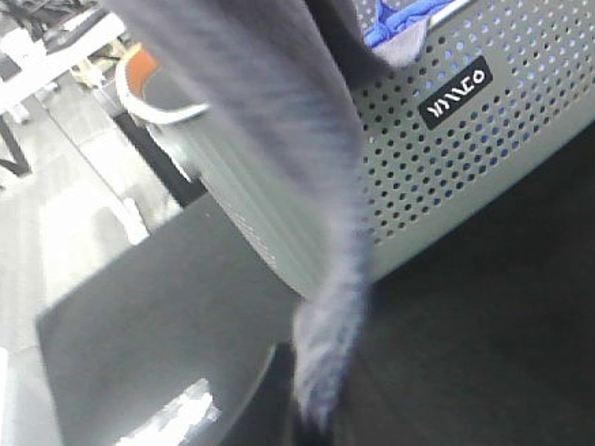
Question: depth of point 558,21 relative to point 507,434, how much more
Use centimeters. Just the number.
Answer: 8.2

Question: Is point 221,305 farther from the camera than point 387,151, or is it the other way around?
Answer: point 221,305

Question: Which is closest to the camera between point 542,44 and point 10,204?
Answer: point 542,44

Question: Tell me how far it is between point 542,44 and point 221,305. Use centimeters. Just the number.
Answer: 29.0

Question: Point 281,333 — depth? Use centimeters. Just the number.
Answer: 46.0

